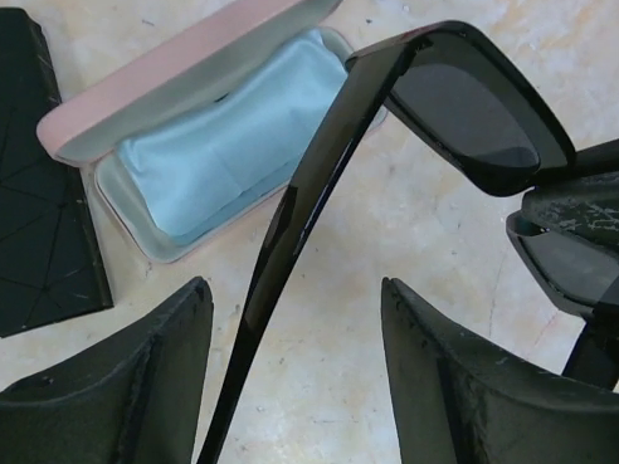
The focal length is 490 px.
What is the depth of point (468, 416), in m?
0.07
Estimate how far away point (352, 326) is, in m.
0.28
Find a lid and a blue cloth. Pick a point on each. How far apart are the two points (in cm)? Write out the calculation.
Lid: at (196, 67), depth ≈ 20.8 cm
Blue cloth: at (208, 164), depth ≈ 27.5 cm
Gap across the image ≈ 3.3 cm
Depth gap = 27.5 − 20.8 = 6.7 cm
Straight-line distance = √(gap across the image² + depth gap²) = √(3.3² + 6.7²) = 7.5 cm
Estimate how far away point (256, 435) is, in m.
0.27
